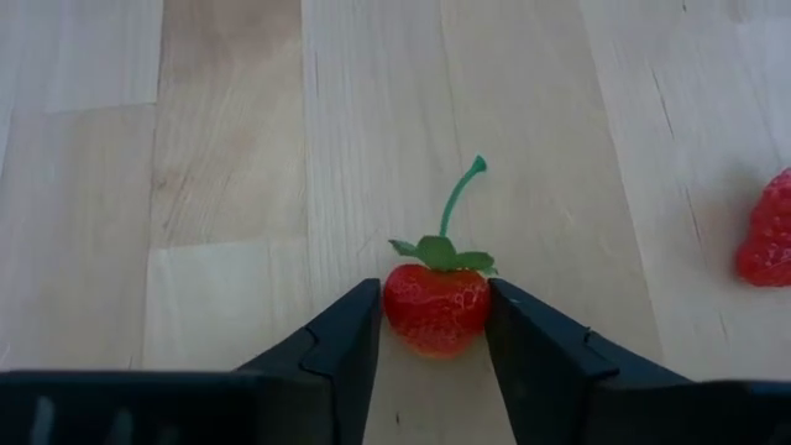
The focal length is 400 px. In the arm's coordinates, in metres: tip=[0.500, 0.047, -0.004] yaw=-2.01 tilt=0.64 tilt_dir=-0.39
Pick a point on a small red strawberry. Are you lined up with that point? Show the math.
Small red strawberry: pixel (764, 251)
Spot straight below the gripper: (436, 295)
Error right in the picture ≈ 0.084 m
Error up in the picture ≈ 0.010 m
Picture right, in the arm's axes = (cos(yaw), sin(yaw)) = (cos(-2.01), sin(-2.01)) = (-0.425, -0.905)
Picture up, in the arm's axes = (-sin(yaw), cos(yaw)) = (0.905, -0.425)
Move = error right × picture right + error up × picture up = 0.084 × (-0.425, -0.905) + 0.010 × (0.905, -0.425) = (-0.027, -0.080) m
New position = tip + move = (0.500, 0.047) + (-0.027, -0.080) = (0.473, -0.033) m
Length of the move = √((-0.027)² + (-0.080)²) = 0.084 m
Lined up (within 0.02 m)? 0.084 ≥ 0.02, so no
